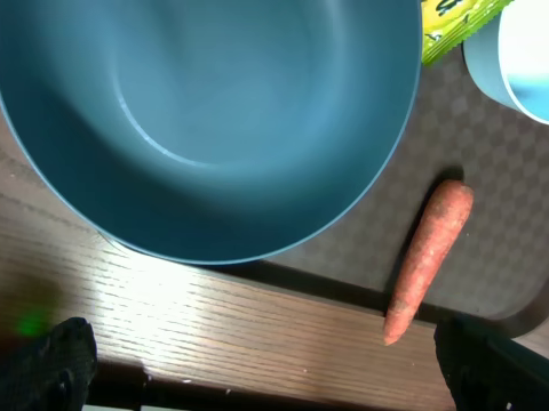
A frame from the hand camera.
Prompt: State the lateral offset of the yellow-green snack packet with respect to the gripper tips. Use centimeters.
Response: right 10.6 centimeters

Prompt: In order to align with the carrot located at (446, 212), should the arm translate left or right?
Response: right

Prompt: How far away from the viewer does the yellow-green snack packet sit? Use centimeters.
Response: 20.2 centimeters

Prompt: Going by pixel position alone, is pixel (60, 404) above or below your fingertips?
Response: below

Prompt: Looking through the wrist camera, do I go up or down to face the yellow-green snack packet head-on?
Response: up

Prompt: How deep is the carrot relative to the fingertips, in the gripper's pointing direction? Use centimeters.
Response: 16.2 centimeters

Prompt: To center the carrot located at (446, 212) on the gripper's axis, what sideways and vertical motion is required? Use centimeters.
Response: right 13.0 centimeters, down 4.7 centimeters

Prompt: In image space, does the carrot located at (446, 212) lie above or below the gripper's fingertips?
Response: above

